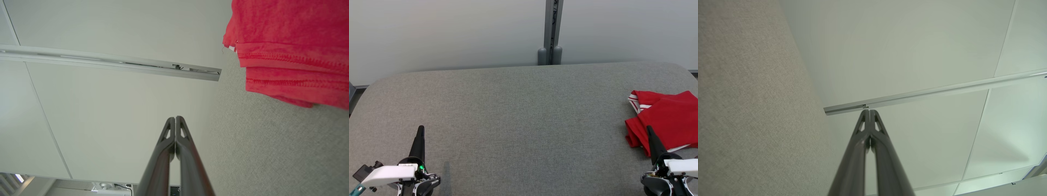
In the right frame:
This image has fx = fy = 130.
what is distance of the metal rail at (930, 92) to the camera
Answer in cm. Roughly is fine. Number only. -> 80
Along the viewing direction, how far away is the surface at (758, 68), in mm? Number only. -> 197
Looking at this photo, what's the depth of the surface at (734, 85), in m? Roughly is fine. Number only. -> 0.16
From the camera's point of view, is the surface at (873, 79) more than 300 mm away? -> yes
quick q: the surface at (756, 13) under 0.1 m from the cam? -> no
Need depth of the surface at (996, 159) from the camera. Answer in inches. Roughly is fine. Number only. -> 47
